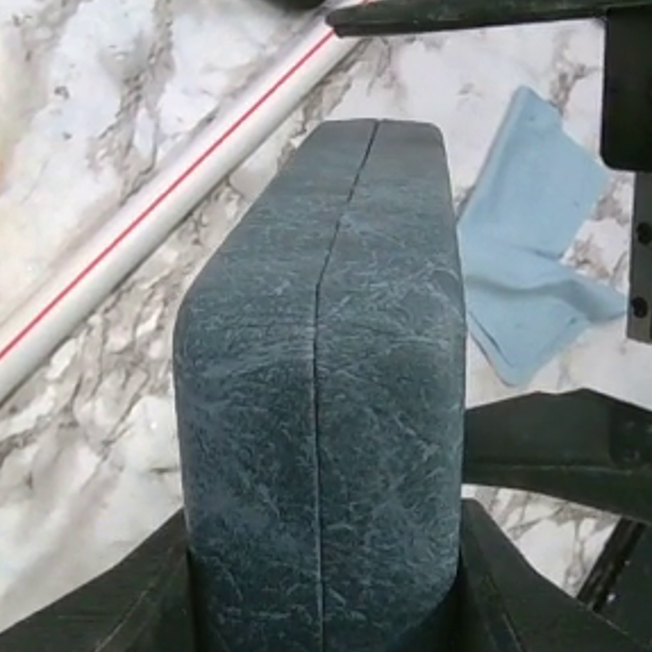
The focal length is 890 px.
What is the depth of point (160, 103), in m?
0.501
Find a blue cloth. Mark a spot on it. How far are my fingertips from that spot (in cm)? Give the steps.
Where the fingertips would meet: at (335, 517), depth ≈ 14.9 cm
Blue cloth: at (541, 182), depth ≈ 60.4 cm
Forward = object depth − fingertip depth = 60.4 − 14.9 = 45.5 cm
Right of the fingertips ≈ 11.9 cm
Down from the fingertips ≈ -16.9 cm
Straight-line distance = √(forward² + right² + down²) = √(45.5² + 11.9² + (-16.9)²) = 50.0 cm
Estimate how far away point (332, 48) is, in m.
0.530
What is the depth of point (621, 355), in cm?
60.6
